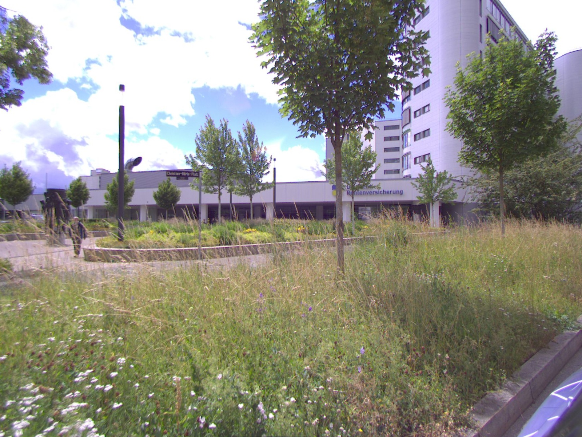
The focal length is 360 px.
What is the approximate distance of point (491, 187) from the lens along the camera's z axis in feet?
65.6

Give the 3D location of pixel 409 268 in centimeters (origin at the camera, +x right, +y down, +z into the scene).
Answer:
(207, 84, 643)

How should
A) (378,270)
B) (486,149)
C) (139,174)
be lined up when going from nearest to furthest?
1. (378,270)
2. (486,149)
3. (139,174)

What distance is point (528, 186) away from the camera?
18626 mm

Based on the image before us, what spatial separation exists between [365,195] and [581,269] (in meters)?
35.7

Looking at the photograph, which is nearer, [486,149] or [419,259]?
[419,259]

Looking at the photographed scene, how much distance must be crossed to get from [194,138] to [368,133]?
55.6ft

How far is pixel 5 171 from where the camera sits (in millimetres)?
29523

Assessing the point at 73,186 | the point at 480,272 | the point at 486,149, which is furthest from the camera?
the point at 73,186

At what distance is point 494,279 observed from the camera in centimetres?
654

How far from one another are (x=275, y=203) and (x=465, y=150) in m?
35.6

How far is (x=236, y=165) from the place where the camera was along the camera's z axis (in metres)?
20.1

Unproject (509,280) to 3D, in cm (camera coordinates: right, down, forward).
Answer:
(369, 101, 634)

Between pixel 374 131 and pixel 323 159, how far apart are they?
16.0 metres

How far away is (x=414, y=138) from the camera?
5353 centimetres

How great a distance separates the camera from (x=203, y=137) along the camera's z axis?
20317mm

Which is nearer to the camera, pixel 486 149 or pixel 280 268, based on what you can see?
pixel 280 268

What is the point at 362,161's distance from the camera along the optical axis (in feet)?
70.1

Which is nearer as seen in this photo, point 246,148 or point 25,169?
point 246,148

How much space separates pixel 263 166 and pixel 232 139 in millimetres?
3315

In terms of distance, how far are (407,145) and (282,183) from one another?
2226cm

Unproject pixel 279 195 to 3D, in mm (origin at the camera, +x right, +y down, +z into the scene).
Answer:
(-1435, -2850, 45382)

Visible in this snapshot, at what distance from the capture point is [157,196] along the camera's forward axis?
4094 centimetres
